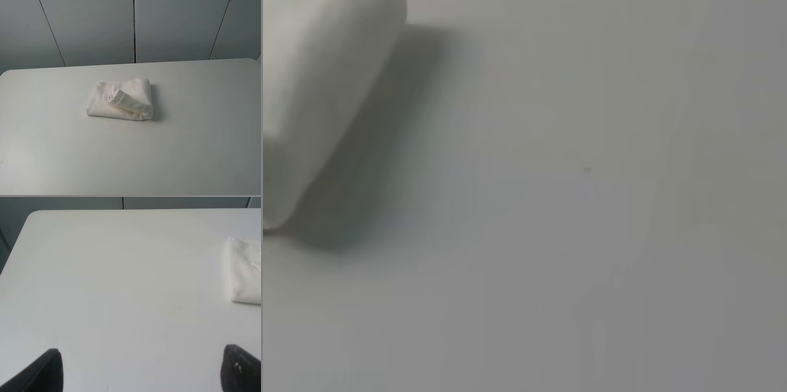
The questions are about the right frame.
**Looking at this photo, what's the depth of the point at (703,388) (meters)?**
0.40 m

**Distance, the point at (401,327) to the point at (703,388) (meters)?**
0.14 m

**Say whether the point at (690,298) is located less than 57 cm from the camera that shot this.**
yes

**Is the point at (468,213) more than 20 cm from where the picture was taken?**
yes

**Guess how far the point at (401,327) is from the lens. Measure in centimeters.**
43 cm

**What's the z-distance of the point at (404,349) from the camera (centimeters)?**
42 cm

